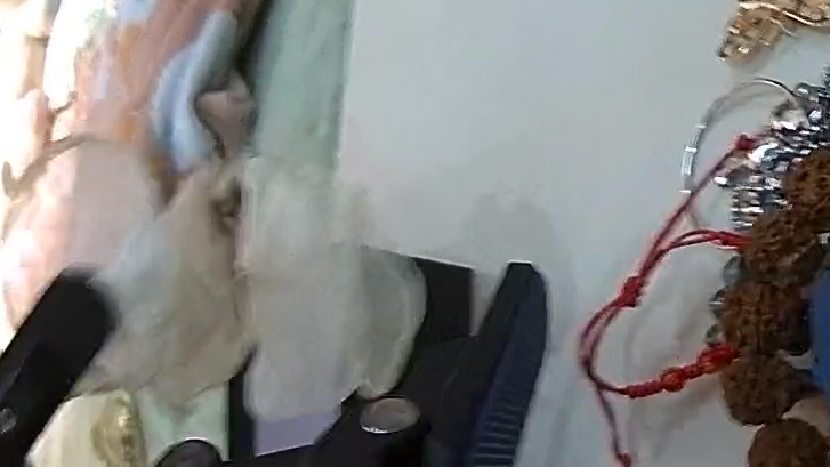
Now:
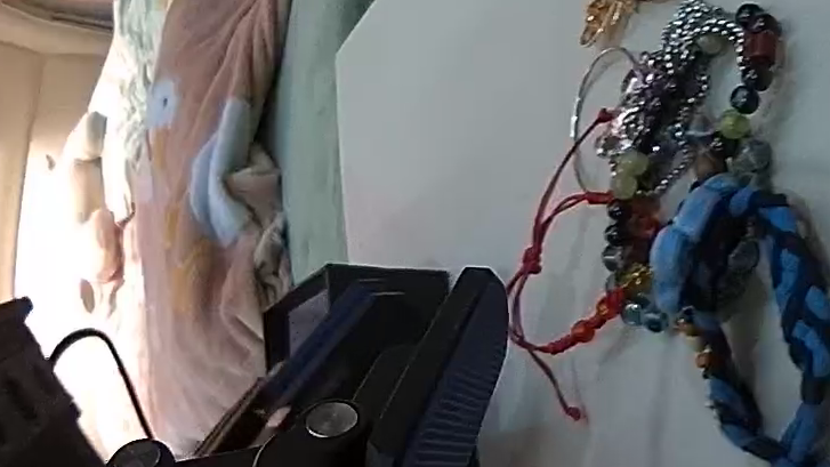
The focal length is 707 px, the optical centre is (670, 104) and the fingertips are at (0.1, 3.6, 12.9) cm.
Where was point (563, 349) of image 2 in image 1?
[643, 395]
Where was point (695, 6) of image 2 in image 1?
out of view
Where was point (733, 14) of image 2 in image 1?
out of view
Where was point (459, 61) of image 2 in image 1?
[533, 32]
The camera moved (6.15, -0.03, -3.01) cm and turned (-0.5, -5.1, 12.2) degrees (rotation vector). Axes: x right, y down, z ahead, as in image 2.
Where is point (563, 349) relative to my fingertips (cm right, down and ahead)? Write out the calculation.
Match in image 1: (643, 395)
Lens distortion: large, but it has little effect on this depth
Corrected for the turn = (643, 395) rotated by (0.5, 5.1, -12.2) degrees = (767, 382)
Shift in x = 767 - 563 = 204 px
Pixels from centre = 767 - 670 = 97 px
Depth = (focal length * move right - pixels from centre * move ahead) / shift = (707 * 6.15 - 97 * (-3.01)) / 204 = (4348.05 - (-291.97)) / 204 = 4640.02 / 204 = 22.7 cm
Right of the camera ~ -3.6 cm
Down from the camera ~ 8.3 cm
From the fingertips = (right, down, depth) - fingertips = (-3.6, 8.3, 22.7) - (0.1, 3.6, 12.9) = (-3.7, 4.7, 9.8) cm
Between the fingers? no
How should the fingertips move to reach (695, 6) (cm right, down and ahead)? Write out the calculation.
Match in image 1: out of view, so can't triangulate
Depth ~ 21.7 cm
Right of the camera = (x - centre x) * depth / focal length = (695 - 670) * 21.7 / 707 = 0.8 cm
Down from the camera = (y - centre y) * depth / focal length = (6 - 104) * 21.7 / 707 = -3.0 cm
From the fingertips = (right, down, depth) - fingertips = (0.8, -3.0, 21.7) - (0.1, 3.6, 12.9) = (0.7, -6.6, 8.8) cm
Between the fingers? no
